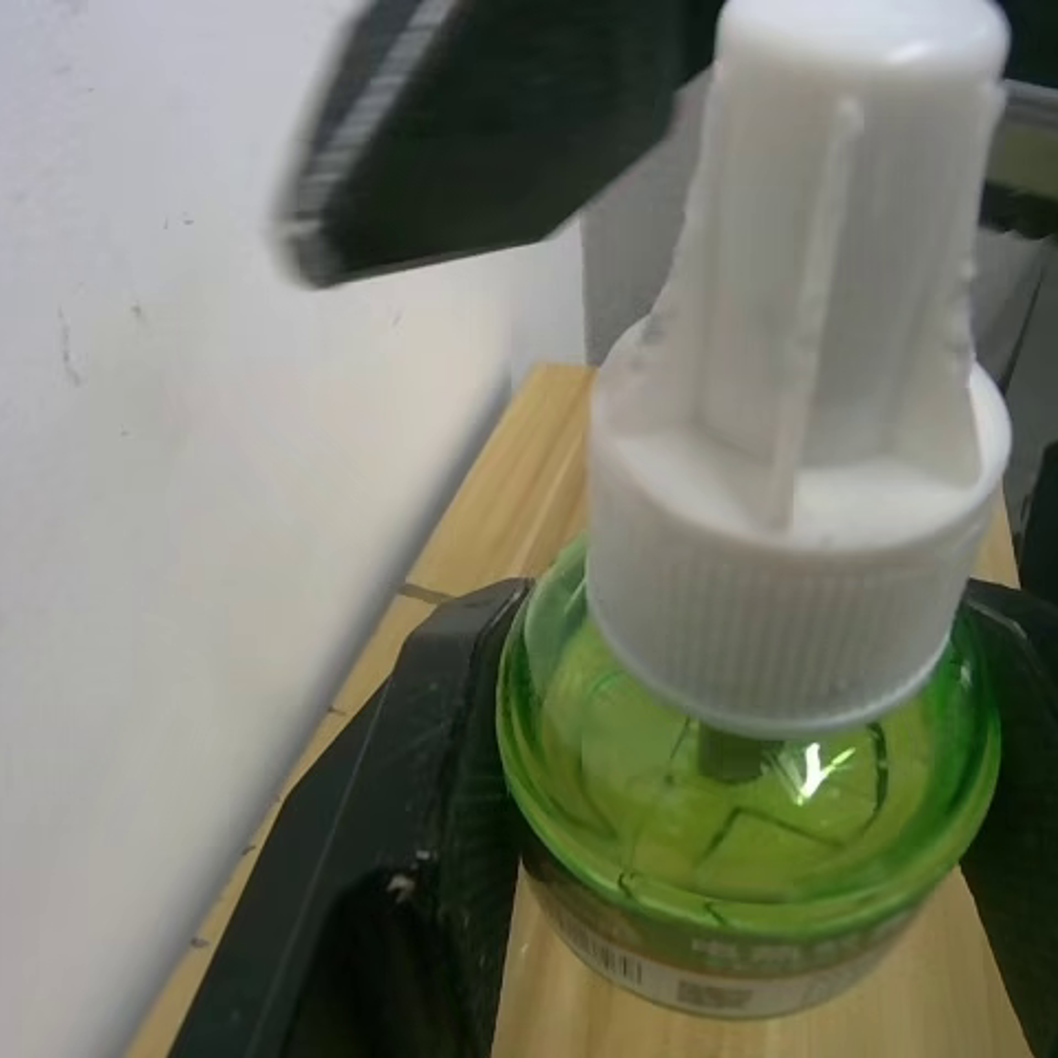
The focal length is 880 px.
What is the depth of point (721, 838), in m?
0.063
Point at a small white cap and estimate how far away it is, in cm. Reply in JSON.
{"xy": [737, 563], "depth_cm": 5.4}
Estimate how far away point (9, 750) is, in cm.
22.0
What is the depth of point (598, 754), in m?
0.066
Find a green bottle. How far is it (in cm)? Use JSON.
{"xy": [748, 726], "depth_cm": 6.1}
